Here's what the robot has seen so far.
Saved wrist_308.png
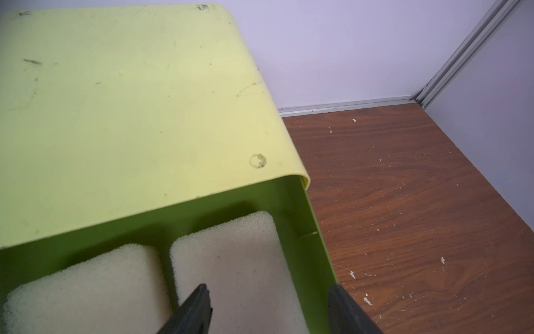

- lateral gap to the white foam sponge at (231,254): Left: 0.9in
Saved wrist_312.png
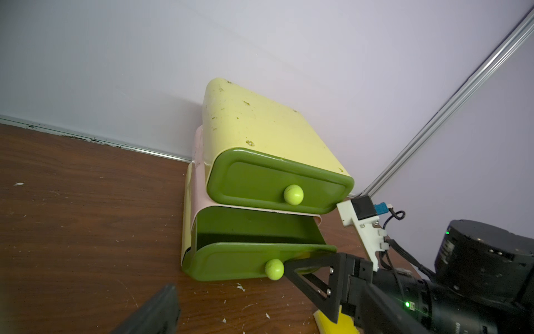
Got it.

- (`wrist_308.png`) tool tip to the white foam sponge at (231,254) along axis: 1.0in
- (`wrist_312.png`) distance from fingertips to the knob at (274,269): 6.2in
